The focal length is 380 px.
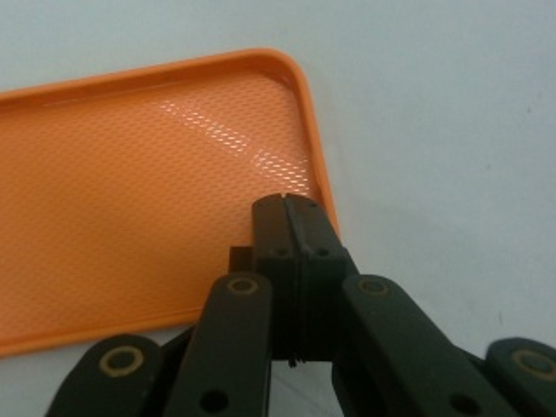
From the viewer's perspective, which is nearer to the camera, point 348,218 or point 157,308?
point 157,308

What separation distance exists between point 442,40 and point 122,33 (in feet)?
0.34

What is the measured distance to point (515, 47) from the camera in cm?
12.5

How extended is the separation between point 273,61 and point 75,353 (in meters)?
0.11

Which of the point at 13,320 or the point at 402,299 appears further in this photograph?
the point at 13,320

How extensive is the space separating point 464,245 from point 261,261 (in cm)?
7.2

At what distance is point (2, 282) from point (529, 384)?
13.1 cm

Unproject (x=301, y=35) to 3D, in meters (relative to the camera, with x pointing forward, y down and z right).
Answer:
(0.124, -0.056, 0.007)

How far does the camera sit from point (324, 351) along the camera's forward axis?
0.257 ft

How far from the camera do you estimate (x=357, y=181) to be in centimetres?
11.8

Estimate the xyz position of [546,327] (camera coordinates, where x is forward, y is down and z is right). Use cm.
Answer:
(11.3, 3.4, 7.6)

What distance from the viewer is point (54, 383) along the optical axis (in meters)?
0.11

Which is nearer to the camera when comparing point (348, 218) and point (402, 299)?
point (402, 299)

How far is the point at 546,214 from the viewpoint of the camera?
4.63 inches

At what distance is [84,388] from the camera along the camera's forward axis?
0.161 feet

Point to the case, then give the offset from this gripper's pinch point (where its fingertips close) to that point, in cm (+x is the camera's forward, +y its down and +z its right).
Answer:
(99,190), offset (-1.7, -1.1, -4.7)

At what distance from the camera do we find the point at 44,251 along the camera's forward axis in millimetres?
111

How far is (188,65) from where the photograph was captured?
11.6 centimetres
